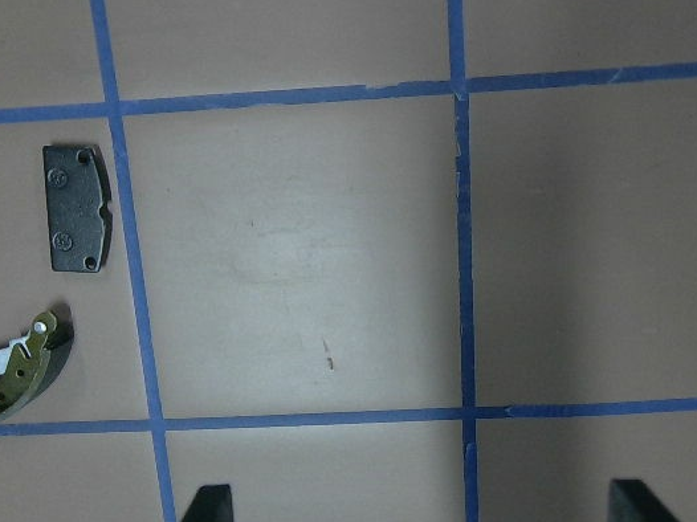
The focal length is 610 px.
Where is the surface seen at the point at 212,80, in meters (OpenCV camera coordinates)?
(-0.092, -0.123, 0.425)

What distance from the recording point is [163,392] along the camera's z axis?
474mm

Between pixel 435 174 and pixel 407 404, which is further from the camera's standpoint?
pixel 407 404

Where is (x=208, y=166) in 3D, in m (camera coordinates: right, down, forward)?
(-0.098, -0.066, 0.437)

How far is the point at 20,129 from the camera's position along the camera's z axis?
441 mm

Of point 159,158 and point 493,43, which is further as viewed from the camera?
point 159,158

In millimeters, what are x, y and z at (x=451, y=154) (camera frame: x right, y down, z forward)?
(71, -74, 423)

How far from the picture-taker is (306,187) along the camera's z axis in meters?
0.435

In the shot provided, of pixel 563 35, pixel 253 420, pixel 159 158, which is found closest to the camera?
pixel 563 35

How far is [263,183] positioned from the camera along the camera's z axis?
1.432 ft

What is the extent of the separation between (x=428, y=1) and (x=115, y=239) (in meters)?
0.273

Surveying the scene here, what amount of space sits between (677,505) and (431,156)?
1.084ft

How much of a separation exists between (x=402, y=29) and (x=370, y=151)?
82 mm

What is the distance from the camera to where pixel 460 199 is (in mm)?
429

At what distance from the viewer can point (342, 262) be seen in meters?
0.444

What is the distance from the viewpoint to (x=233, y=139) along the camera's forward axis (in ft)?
1.417

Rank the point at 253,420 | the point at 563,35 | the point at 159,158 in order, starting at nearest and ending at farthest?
the point at 563,35
the point at 159,158
the point at 253,420

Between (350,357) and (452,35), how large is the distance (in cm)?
23.7

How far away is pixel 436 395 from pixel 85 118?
1.052 ft

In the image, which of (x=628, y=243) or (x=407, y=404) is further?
(x=407, y=404)

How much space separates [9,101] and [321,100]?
21.8 centimetres

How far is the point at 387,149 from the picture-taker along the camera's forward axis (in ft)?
1.397

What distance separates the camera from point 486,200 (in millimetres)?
428
